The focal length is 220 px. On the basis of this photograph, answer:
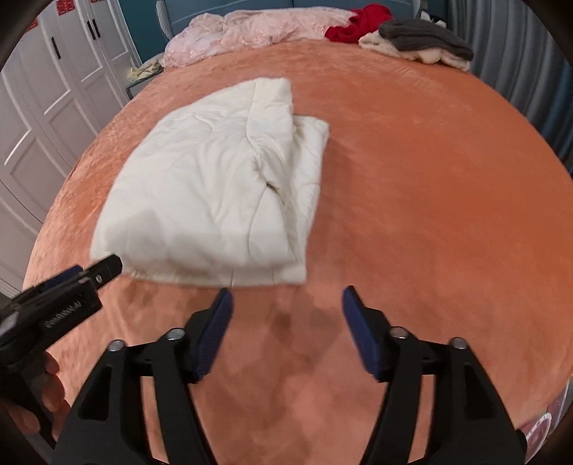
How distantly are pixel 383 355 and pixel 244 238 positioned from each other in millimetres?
103

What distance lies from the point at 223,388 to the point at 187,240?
13.3 centimetres

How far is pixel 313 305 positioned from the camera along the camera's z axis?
187mm

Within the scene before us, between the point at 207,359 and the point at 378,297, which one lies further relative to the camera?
the point at 378,297

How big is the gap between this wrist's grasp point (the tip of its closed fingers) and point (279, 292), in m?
0.071

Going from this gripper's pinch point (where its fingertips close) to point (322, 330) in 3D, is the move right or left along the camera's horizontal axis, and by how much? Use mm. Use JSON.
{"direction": "right", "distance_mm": 29}

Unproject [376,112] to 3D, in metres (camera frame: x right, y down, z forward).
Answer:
(0.168, -0.224, 0.343)

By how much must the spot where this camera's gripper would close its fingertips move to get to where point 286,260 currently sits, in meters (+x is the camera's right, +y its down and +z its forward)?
(-0.001, -0.018, 0.015)

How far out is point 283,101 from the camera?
214 mm

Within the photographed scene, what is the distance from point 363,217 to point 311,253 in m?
0.070

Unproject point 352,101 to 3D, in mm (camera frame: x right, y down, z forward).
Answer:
(133, -264, 373)

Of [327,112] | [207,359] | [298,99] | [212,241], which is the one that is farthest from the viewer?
[298,99]

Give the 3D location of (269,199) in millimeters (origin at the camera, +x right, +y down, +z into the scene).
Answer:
(-11, -21, 138)

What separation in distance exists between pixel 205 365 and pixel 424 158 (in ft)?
1.140

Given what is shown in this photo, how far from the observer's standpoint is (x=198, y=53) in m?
0.844

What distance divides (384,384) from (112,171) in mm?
592

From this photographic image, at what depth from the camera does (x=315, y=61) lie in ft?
1.817

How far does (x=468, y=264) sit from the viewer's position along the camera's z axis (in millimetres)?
177

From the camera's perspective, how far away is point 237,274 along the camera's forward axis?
0.613ft

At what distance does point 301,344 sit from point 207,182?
0.498ft

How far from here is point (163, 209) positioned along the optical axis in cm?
15.6

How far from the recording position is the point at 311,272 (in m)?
0.203

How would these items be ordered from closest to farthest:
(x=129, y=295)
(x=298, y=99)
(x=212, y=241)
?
(x=212, y=241) < (x=129, y=295) < (x=298, y=99)

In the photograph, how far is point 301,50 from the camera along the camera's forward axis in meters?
0.675

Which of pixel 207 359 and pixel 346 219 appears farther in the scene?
pixel 346 219

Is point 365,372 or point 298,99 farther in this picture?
point 298,99

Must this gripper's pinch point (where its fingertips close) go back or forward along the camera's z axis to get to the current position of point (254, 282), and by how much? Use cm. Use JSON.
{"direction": "forward", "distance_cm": 5.7}
